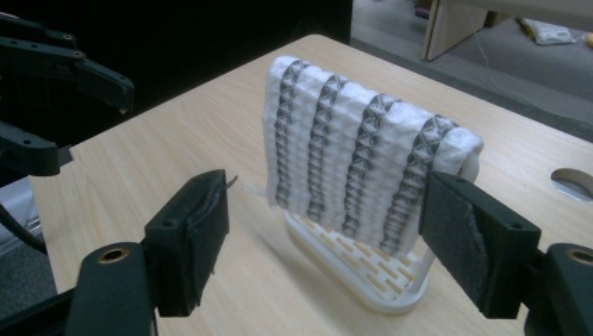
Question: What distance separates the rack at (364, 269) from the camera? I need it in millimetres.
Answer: 293 mm

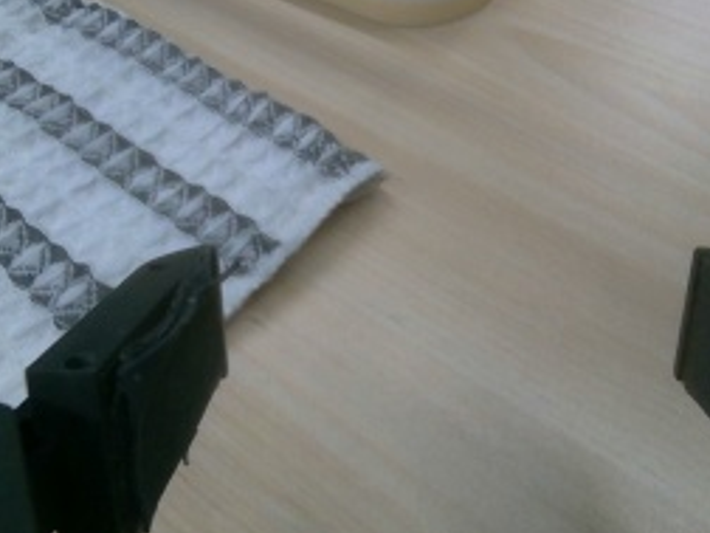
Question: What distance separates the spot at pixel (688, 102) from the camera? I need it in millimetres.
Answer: 176 mm

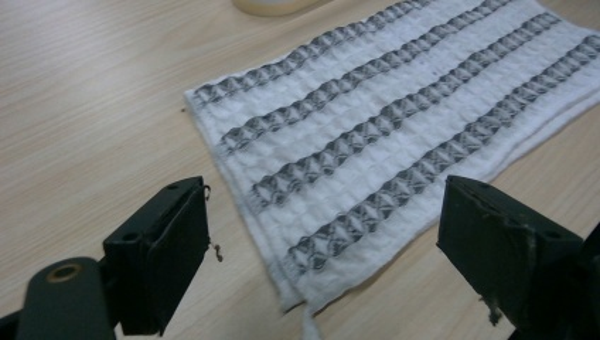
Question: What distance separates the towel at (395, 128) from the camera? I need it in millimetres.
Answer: 165 mm

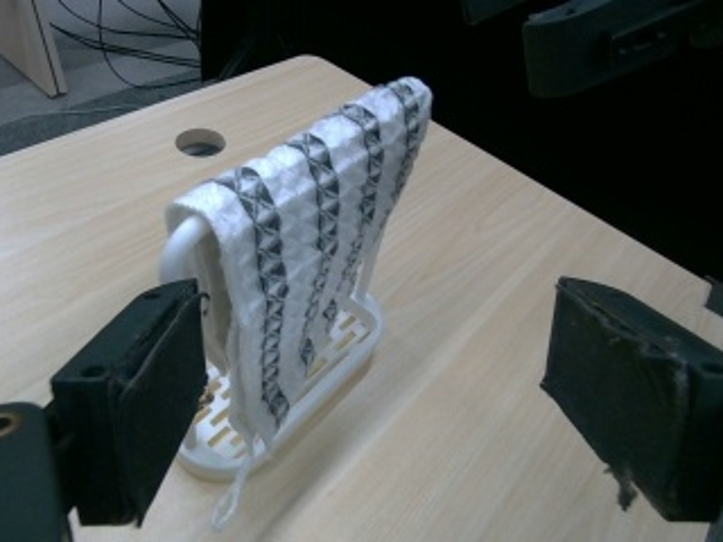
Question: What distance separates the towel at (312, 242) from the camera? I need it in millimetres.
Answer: 193 mm

